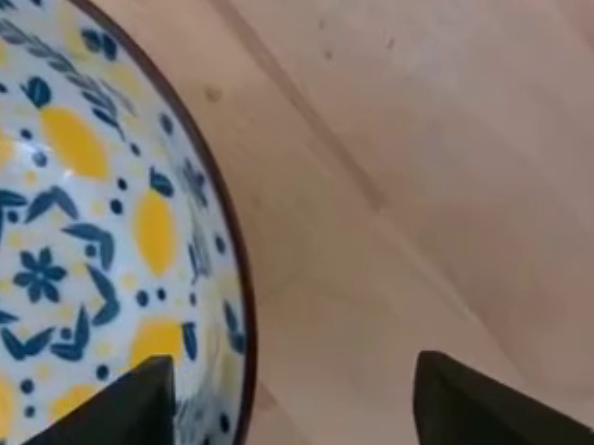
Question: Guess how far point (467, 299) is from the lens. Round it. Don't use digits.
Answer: Thirteen centimetres

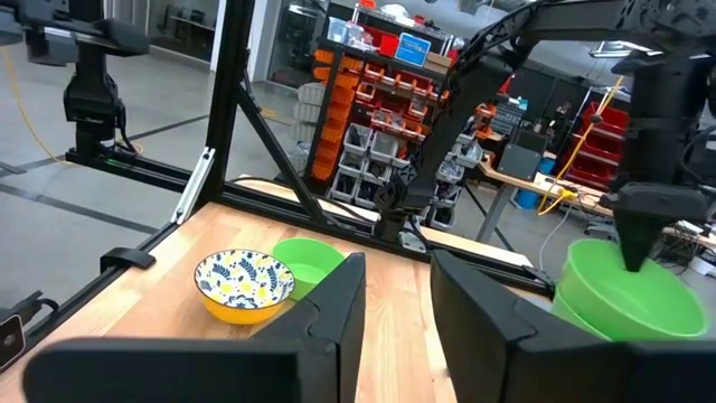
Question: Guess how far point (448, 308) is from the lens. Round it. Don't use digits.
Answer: Nine centimetres

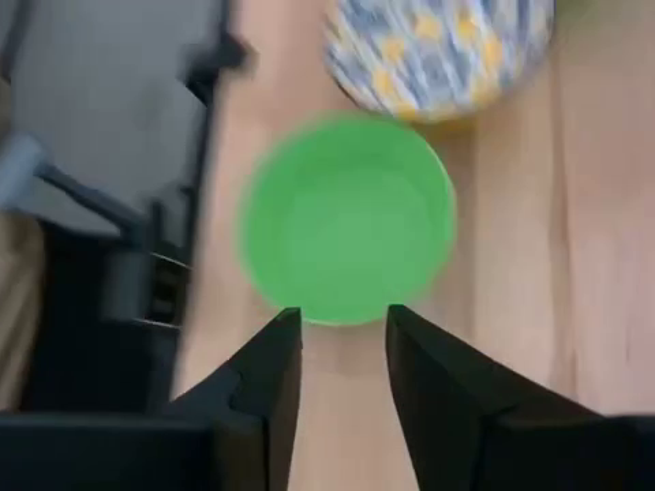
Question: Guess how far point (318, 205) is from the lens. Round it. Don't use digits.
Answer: Twenty-eight centimetres

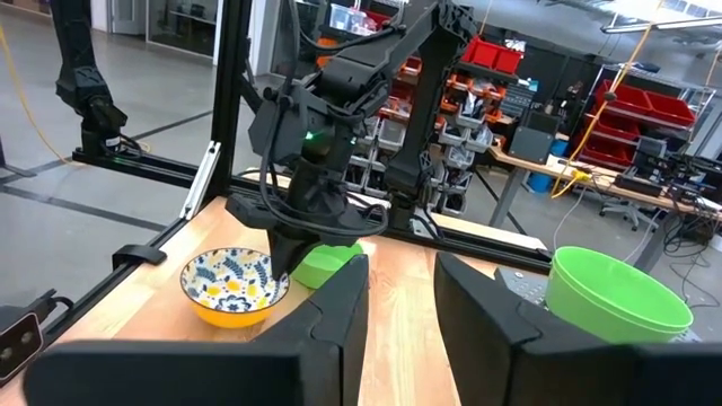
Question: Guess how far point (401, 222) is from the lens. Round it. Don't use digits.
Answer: Seventy-five centimetres

